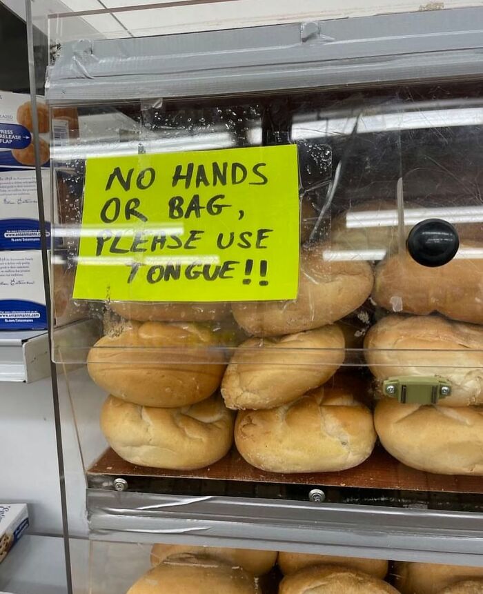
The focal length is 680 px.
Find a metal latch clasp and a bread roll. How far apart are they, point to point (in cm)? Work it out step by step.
Metal latch clasp: at (417, 389), depth ≈ 73.3 cm
Bread roll: at (312, 298), depth ≈ 74.6 cm
Difference in the image plane ≈ 15.0 cm
Depth difference = 74.6 − 73.3 = 1.3 cm
Total distance = √(difference in the image plane² + depth difference²) = √(15.0² + 1.3²) = 15.1 cm
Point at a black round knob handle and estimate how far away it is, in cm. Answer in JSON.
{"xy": [432, 242], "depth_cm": 71.8}
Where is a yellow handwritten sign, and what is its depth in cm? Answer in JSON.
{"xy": [191, 225], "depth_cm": 76.1}
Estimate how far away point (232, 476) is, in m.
0.80
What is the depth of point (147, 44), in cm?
76.3
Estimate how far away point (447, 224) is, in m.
0.73
